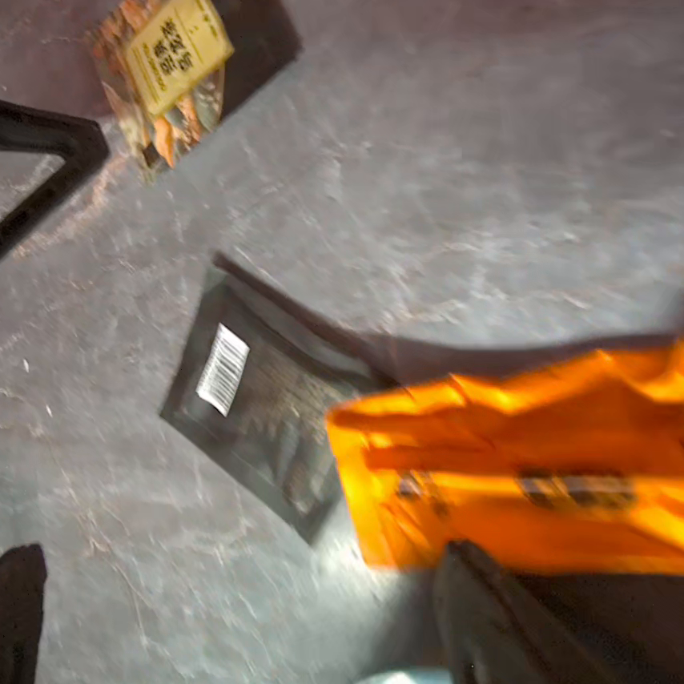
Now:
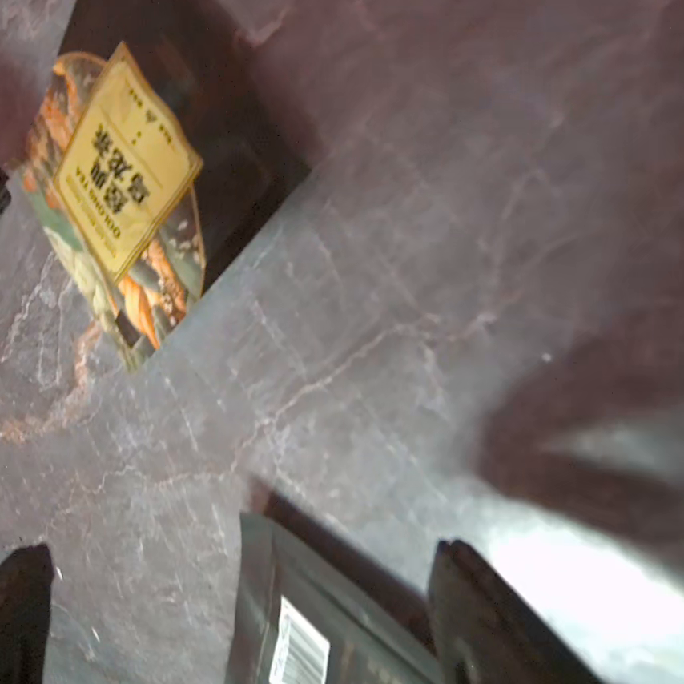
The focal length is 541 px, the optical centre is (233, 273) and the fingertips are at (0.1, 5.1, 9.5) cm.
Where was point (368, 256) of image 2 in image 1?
[315, 111]
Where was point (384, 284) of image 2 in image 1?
[321, 127]
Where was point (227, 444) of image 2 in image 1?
[203, 233]
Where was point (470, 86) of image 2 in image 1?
[380, 30]
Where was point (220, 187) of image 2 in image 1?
[239, 64]
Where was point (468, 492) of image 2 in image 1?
[344, 242]
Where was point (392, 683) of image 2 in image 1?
[282, 365]
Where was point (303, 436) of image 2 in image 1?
[257, 221]
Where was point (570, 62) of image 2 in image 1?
[423, 26]
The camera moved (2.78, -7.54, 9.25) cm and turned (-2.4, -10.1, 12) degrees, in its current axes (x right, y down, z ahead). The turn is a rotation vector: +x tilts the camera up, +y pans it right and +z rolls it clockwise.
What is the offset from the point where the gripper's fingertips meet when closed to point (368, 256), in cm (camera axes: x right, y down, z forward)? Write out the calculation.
Same point in image 1: (315, 111)
Lens distortion: small, but non-square pixels can throw off triangulation
Depth ~ 11.3 cm
Right of the camera = (x - centre x) * depth / focal length = (368 - 233) * 11.3 / 541 = 2.8 cm
Down from the camera = (y - centre y) * depth / focal length = (256 - 273) * 11.3 / 541 = -0.4 cm
From the fingertips = (right, down, depth) - fingertips = (2.8, -0.4, 11.3) - (0.1, 5.1, 9.5) = (2.7, -5.5, 1.8) cm
Would closing now pinch that exact spot? no
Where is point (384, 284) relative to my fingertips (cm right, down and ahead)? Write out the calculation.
Same point in image 1: (321, 127)
Lens distortion: small
With the camera's turn undone = (321, 127) rotated by (2.4, 10.1, -12) degrees = (387, 70)
Parallax in y = 70 - 284 = -214 px
Pixels from centre = 70 - 273 = -203 px
Depth = (focal length * move down - pixels from centre * move ahead) / parallax = (541 * (-7.54) - (-203) * 9.25) / (-214) = (-4079.14 - (-1877.75)) / (-214) = -2201.39 / (-214) = 10.3 cm
Right of the camera = (x - centre x) * depth / focal length = (384 - 233) * 10.3 / 541 = 2.9 cm
Down from the camera = (y - centre y) * depth / focal length = (284 - 273) * 10.3 / 541 = 0.2 cm
From the fingertips = (right, down, depth) - fingertips = (2.9, 0.2, 10.3) - (0.1, 5.1, 9.5) = (2.8, -4.9, 0.8) cm
Would closing now pinch that exact spot? no
